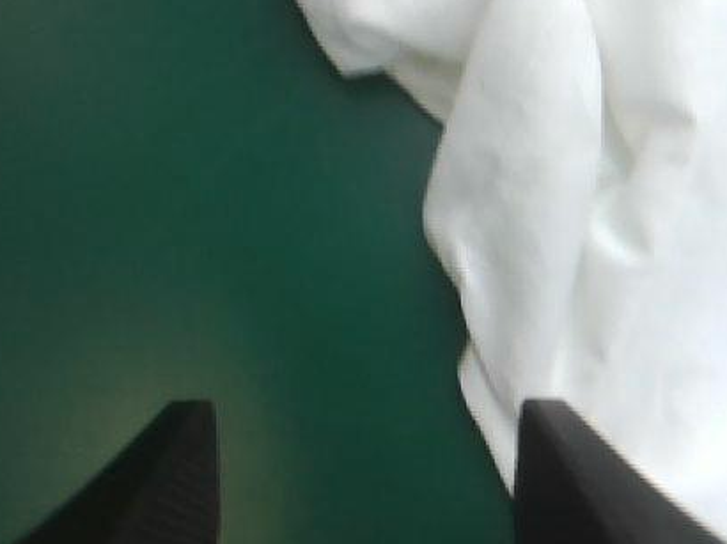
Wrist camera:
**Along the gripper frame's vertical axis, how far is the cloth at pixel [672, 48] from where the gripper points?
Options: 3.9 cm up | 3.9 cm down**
3.9 cm up

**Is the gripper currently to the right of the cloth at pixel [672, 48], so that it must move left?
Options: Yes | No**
No

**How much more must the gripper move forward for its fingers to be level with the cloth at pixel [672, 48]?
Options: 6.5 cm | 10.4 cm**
10.4 cm

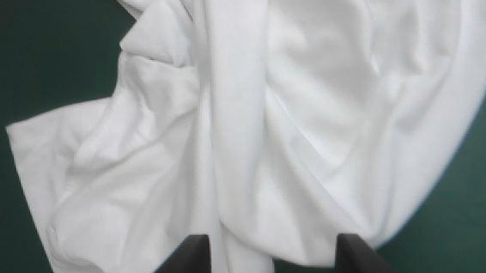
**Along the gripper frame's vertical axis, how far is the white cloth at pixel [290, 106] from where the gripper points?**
0.5 cm up

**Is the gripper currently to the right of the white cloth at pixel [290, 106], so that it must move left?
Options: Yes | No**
No

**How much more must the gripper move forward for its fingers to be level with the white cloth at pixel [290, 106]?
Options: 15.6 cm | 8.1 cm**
15.6 cm

